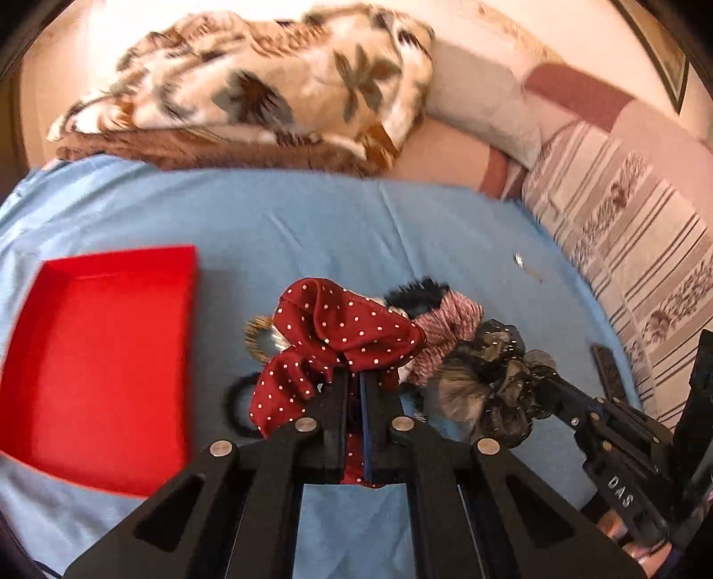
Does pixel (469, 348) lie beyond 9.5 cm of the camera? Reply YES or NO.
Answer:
YES
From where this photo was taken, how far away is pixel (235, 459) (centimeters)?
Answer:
The camera is 6.2 cm from pixel (235, 459).
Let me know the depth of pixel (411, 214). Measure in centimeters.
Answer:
Looks like 44.5 cm.
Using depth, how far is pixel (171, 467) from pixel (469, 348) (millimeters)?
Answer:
I get 249 mm.
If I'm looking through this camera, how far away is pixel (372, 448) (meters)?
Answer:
Depth: 0.070 m.
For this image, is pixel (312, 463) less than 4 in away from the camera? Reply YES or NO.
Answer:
YES
